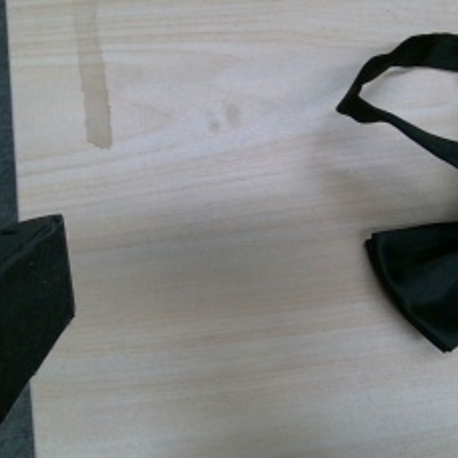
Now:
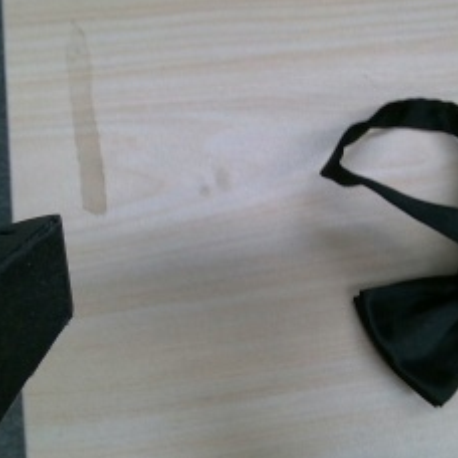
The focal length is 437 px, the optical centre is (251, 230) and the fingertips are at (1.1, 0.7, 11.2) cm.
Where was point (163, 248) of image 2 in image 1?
[170, 184]
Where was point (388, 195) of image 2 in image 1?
[409, 131]
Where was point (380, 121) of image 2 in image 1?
[401, 59]
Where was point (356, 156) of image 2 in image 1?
[375, 94]
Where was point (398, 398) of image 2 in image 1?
[407, 343]
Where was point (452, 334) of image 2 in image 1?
out of view
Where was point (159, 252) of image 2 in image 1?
[166, 188]
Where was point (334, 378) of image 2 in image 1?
[341, 321]
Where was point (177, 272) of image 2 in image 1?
[184, 209]
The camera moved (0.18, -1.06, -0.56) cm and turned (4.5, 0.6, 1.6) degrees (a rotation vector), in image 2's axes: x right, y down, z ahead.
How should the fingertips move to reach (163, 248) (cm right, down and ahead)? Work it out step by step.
Same point in image 1: (170, 184)
Lens distortion: small
Without the rotation = (170, 184) rotated by (-4.5, -0.6, -1.6) degrees = (165, 221)
Disparity in y = 221 - 248 = -27 px
Pixels from centre = 221 - 230 = -9 px
Depth = (focal length × move down - pixels from centre × move ahead) / disparity = (437 × (-1.06) - (-9) × (-0.56)) / (-27) = (-463.22 - 5.04) / (-27) = -468.26 / (-27) = 17.3 cm
Right of the camera = (x - centre x) × depth / focal length = (163 - 251) × 17.3 / 437 = -3.5 cm
Down from the camera = (y - centre y) × depth / focal length = (248 - 230) × 17.3 / 437 = 0.7 cm
From the fingertips = (right, down, depth) - fingertips = (-3.5, 0.7, 17.3) - (1.1, 0.7, 11.2) = (-4.6, 0.0, 6.1) cm
Between the fingers? no
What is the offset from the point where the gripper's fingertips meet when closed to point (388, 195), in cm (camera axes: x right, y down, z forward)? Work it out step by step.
Same point in image 1: (409, 131)
Lens distortion: small
Without the rotation = (409, 131) rotated by (-4.5, -0.6, -1.6) degrees = (399, 163)
Disparity in y = 163 - 195 = -32 px
Pixels from centre = 163 - 230 = -67 px
Depth = (focal length × move down - pixels from centre × move ahead) / disparity = (437 × (-1.06) - (-67) × (-0.56)) / (-32) = (-463.22 - 37.52) / (-32) = -500.74 / (-32) = 15.6 cm
Right of the camera = (x - centre x) × depth / focal length = (388 - 251) × 15.6 / 437 = 4.9 cm
Down from the camera = (y - centre y) × depth / focal length = (195 - 230) × 15.6 / 437 = -1.2 cm
From the fingertips = (right, down, depth) - fingertips = (4.9, -1.2, 15.6) - (1.1, 0.7, 11.2) = (3.8, -1.9, 4.4) cm
Between the fingers? no
